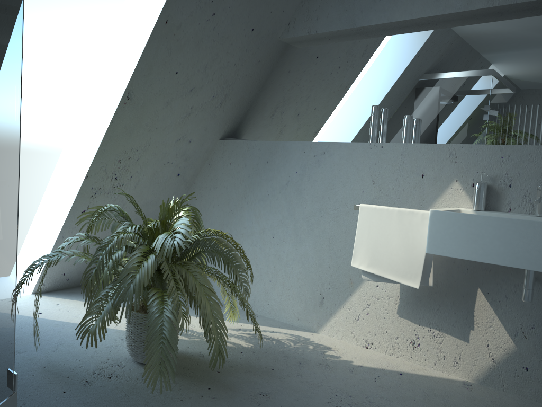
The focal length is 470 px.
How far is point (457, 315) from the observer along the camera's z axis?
2.48m

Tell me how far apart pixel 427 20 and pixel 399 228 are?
1176 millimetres

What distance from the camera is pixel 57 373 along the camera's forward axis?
2225 millimetres

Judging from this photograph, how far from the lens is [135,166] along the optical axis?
3.20 m

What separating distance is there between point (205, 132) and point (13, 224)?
232 cm

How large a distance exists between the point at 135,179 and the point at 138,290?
1.42 meters

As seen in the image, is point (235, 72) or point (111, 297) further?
point (235, 72)

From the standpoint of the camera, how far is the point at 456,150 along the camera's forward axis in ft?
8.11

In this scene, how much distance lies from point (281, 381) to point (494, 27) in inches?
83.3

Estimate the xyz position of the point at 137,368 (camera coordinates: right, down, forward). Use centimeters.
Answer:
(-67, 82, 234)

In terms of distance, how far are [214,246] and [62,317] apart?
49.5 inches

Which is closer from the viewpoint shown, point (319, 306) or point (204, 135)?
point (319, 306)

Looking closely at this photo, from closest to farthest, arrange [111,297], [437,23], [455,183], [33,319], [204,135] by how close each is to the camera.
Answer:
[111,297] < [455,183] < [437,23] < [33,319] < [204,135]

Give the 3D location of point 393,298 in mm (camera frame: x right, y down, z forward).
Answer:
(705, 547, 2702)

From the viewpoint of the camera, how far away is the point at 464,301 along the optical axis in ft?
8.06

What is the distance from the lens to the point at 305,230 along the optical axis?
10.1ft

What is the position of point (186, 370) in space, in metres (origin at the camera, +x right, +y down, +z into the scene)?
(-0.42, 0.84, 2.35)

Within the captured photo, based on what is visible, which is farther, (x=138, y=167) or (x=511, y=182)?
(x=138, y=167)

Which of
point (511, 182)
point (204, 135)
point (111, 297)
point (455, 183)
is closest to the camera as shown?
point (111, 297)

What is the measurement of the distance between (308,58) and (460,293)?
178 centimetres

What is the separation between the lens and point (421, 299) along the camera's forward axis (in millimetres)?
2602

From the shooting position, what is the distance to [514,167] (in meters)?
2.30

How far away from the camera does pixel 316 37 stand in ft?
10.1
